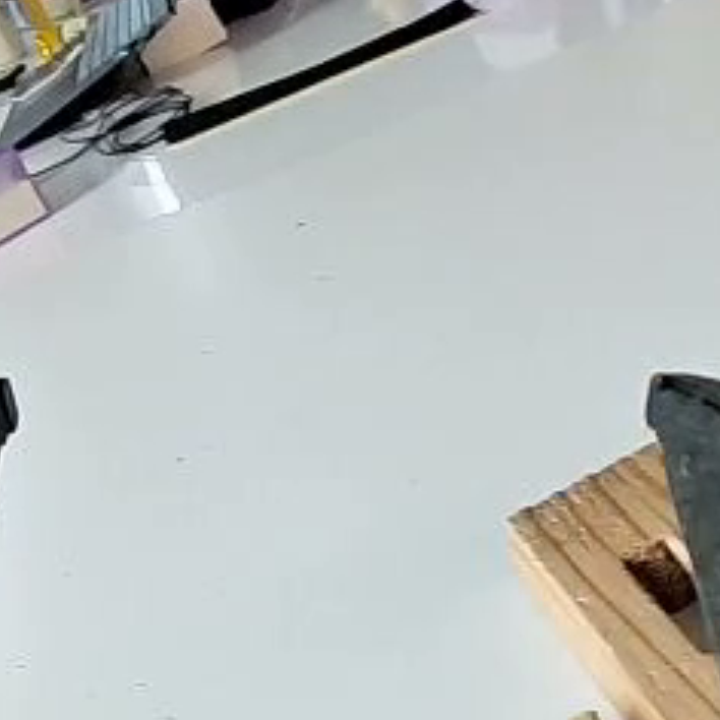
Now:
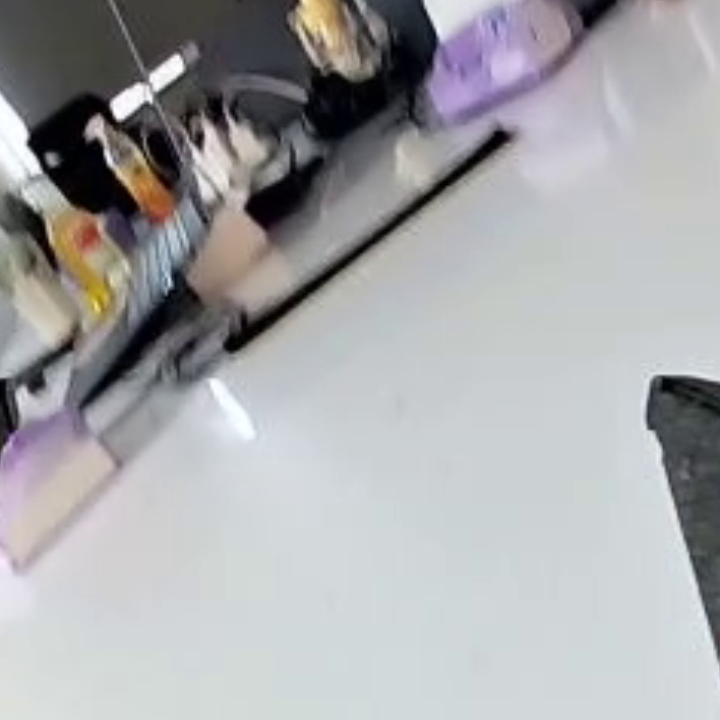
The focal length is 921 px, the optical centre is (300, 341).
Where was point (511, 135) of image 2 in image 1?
[473, 10]
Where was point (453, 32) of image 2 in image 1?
out of view
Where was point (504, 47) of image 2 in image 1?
out of view
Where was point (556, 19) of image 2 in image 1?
out of view
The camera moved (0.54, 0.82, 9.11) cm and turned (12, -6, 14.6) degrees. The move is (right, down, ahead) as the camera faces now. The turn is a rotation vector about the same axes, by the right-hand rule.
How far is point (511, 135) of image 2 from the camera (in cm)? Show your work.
Match in image 1: (473, 10)
Lens distortion: small
Corrected for the turn = (473, 10) rotated by (-12, 6, -14.6) degrees = (499, 166)
Shift in y = 166 − 135 = 31 px
Pixels from centre = 166 − 341 = -175 px
Depth = (focal length × move down − pixels from centre × move ahead) ÷ shift = (921 × 0.82 − (-175) × 9.11) ÷ 31 = (755.22 − (-1594.25)) ÷ 31 = 2349.47 ÷ 31 = 75.8 cm
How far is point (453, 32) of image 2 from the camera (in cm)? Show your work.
Match in image 1: out of view, so can't triangulate
Depth ≈ 82.2 cm
